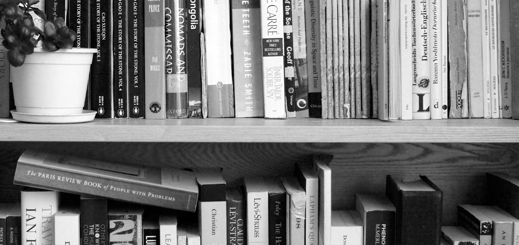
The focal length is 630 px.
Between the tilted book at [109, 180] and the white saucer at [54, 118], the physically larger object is the tilted book.
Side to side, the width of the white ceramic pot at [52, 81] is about 10.7 cm.
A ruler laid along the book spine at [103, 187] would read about 21.7 cm.
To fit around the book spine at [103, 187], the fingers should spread 2.3 cm.
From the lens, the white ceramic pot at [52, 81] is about 71.7 cm away.
